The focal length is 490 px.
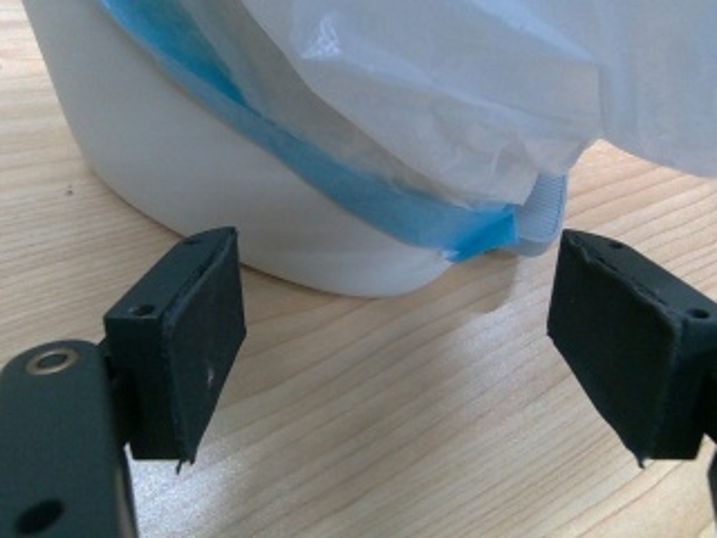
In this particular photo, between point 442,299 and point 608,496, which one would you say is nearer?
point 608,496

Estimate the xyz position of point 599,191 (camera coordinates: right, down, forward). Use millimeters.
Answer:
(136, -44, 270)

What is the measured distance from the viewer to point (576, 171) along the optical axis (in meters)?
0.28

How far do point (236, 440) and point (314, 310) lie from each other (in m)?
0.06

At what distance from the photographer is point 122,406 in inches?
2.90

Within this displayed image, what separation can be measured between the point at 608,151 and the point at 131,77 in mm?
272

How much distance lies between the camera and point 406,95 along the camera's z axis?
0.287 ft

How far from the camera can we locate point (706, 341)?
7.2cm

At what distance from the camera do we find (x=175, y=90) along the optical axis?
0.13 metres

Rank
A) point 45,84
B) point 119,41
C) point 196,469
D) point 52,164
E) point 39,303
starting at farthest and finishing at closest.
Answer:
point 45,84 > point 52,164 > point 39,303 > point 196,469 > point 119,41

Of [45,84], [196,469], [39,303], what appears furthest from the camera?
[45,84]

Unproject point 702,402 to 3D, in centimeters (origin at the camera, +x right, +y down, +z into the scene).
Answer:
(5.4, 2.1, 7.5)

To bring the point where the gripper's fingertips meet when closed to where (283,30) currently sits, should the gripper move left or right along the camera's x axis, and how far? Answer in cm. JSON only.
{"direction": "left", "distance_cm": 1.9}

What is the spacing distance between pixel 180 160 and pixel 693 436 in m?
0.15

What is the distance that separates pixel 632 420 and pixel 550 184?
0.15m

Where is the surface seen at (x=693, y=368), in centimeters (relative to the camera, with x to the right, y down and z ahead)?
(5.2, 1.5, 7.3)

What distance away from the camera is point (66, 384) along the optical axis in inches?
2.63

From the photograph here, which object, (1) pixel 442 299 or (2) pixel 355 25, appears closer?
(2) pixel 355 25

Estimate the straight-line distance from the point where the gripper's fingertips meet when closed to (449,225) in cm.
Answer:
4.9

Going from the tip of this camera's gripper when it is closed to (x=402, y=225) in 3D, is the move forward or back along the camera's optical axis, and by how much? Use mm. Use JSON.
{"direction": "forward", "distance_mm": 41}

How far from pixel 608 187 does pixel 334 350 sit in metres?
0.20

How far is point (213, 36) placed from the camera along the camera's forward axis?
10.6 centimetres

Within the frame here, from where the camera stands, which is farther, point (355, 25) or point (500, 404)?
point (500, 404)

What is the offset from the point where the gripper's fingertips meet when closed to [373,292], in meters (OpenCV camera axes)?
(-0.001, 0.014, 0.082)

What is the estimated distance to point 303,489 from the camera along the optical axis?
0.494 feet

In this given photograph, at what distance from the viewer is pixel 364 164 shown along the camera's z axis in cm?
12.7
